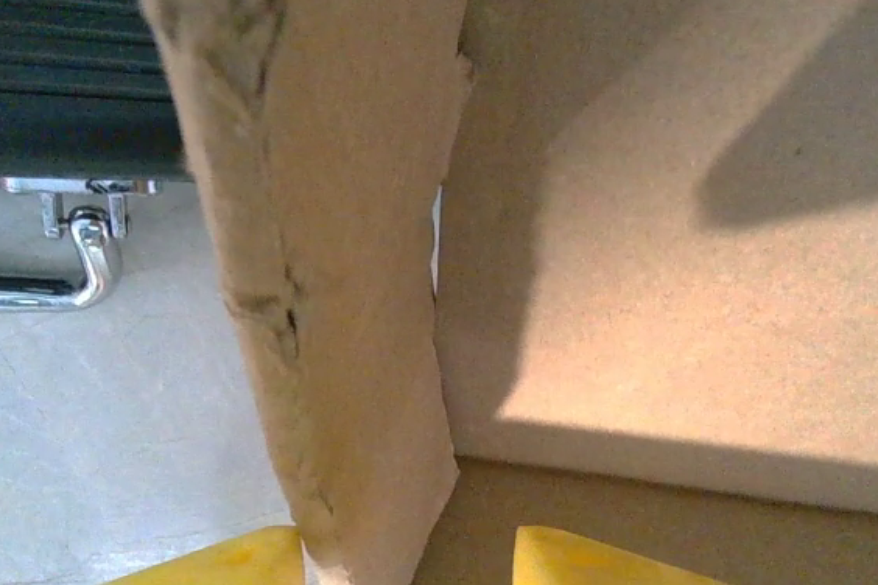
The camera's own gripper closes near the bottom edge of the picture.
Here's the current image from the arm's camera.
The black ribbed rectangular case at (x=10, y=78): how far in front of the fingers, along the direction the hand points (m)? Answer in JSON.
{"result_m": 0.051}
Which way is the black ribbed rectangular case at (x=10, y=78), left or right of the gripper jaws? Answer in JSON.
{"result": "left"}
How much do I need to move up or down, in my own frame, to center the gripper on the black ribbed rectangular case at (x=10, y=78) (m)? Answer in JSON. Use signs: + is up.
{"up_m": 0.065}
